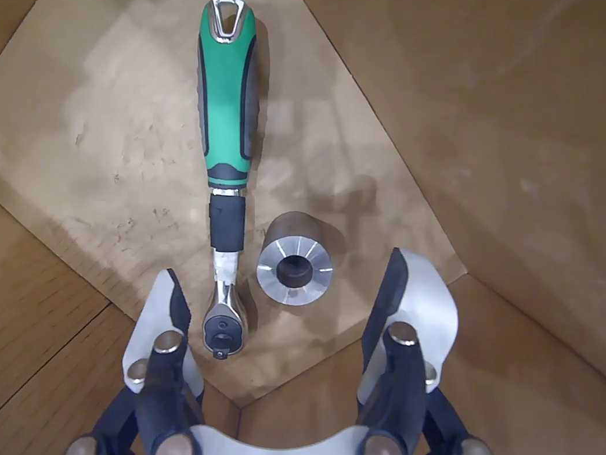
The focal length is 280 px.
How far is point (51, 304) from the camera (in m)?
0.167
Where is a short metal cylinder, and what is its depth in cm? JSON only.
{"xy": [294, 265], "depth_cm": 15.5}
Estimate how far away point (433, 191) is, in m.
0.159
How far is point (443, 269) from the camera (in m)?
0.199
